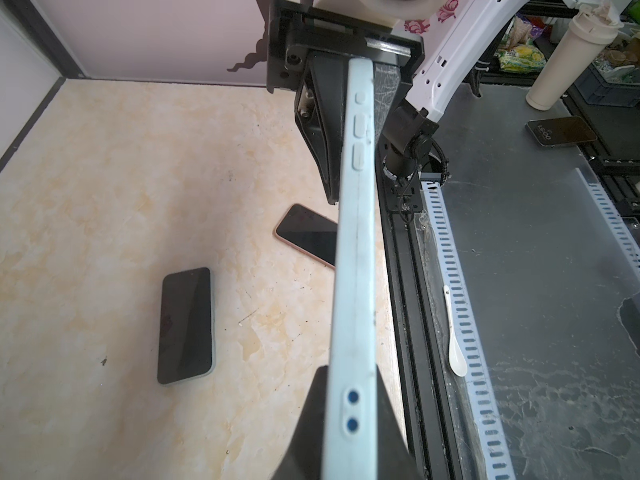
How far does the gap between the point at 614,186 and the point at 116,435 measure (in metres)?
0.982

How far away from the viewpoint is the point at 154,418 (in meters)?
0.371

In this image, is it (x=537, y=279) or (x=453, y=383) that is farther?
(x=537, y=279)

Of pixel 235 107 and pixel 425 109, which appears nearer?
pixel 425 109

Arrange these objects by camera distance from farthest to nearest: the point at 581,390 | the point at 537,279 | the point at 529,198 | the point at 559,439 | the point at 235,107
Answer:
the point at 235,107, the point at 529,198, the point at 537,279, the point at 581,390, the point at 559,439

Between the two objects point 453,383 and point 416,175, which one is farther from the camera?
point 416,175

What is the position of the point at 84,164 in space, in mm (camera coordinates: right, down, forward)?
(-452, -138, 553)

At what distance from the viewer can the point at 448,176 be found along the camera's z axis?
0.547m

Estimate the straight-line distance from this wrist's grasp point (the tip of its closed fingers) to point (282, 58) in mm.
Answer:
186

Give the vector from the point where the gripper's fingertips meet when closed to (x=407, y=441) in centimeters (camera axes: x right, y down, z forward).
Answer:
(10.9, 20.2, 26.0)

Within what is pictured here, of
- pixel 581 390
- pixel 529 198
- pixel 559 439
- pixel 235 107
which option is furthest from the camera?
pixel 235 107

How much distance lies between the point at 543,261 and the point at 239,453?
563 millimetres

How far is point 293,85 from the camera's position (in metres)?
0.204

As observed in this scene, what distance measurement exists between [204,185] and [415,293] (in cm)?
43.3

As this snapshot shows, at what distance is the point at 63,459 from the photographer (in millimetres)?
354

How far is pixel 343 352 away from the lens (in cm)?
6.2

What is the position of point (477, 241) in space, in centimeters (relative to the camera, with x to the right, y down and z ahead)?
(29.5, 0.3, 48.1)

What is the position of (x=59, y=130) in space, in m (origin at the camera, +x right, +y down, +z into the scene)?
(-0.535, -0.213, 0.592)

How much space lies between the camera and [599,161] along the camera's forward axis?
54.6 centimetres

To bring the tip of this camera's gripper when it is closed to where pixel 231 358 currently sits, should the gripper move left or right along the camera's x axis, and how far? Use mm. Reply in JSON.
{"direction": "left", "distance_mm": 133}

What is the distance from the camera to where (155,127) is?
60.2 centimetres

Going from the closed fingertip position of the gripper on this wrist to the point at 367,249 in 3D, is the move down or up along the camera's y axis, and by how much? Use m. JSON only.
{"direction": "up", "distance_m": 0.045}

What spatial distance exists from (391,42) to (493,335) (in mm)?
420

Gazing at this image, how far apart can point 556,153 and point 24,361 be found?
1029mm

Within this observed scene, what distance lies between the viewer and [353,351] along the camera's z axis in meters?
0.062

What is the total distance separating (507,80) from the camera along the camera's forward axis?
70.5 centimetres

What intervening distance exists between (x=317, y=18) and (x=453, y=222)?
43.6cm
